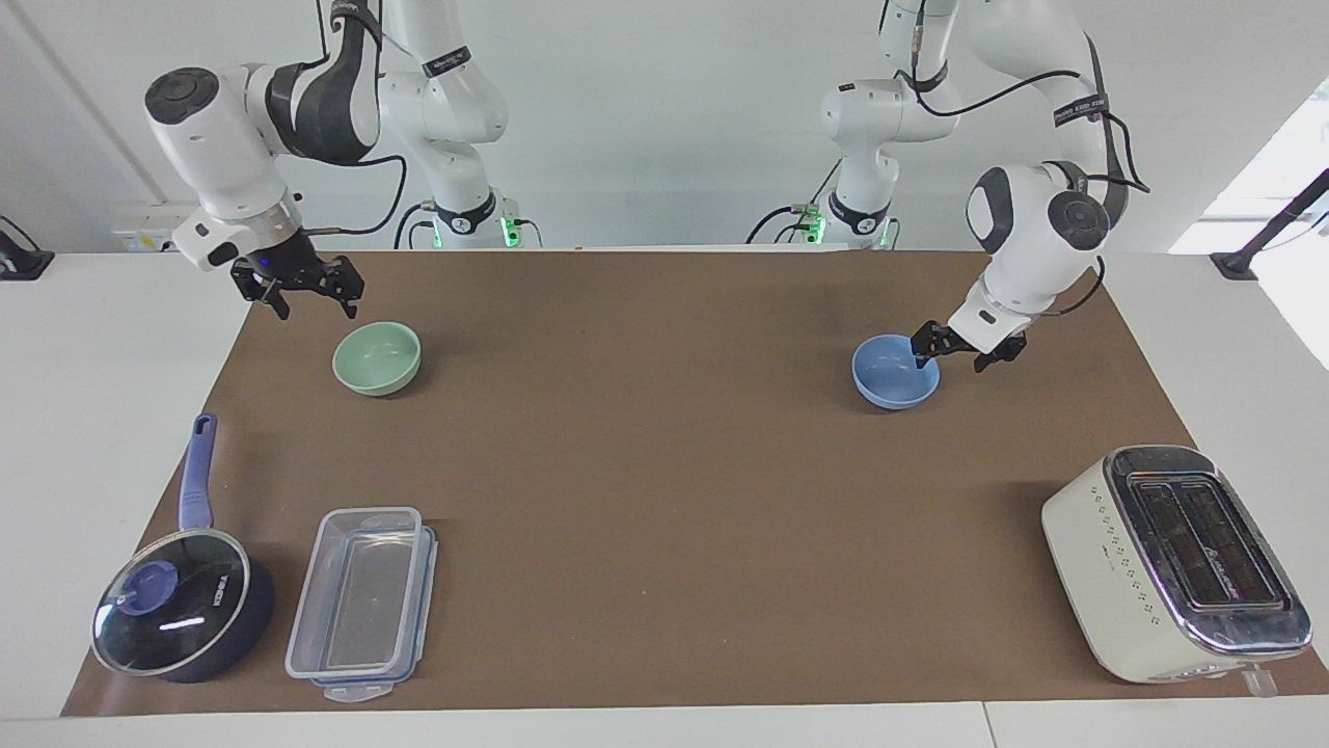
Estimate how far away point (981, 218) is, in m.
0.785
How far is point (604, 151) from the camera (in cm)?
177.3
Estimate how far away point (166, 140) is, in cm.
61.7
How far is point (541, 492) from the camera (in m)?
0.948
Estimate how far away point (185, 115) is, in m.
0.605
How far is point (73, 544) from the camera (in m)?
0.886
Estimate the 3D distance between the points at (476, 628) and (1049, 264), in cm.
82.5
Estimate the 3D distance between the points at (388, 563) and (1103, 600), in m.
0.931
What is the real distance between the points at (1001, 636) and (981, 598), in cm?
5.0
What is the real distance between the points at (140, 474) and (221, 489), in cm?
13.2
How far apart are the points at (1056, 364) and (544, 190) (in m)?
1.393
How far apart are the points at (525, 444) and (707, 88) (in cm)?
111.5
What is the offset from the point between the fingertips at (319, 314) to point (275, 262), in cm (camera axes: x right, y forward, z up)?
2.2, -13.6, 4.9
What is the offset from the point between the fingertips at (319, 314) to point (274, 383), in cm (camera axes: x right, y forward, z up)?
-15.7, 15.3, -10.0
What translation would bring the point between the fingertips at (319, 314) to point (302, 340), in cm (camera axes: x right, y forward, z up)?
-14.1, 20.8, -2.5
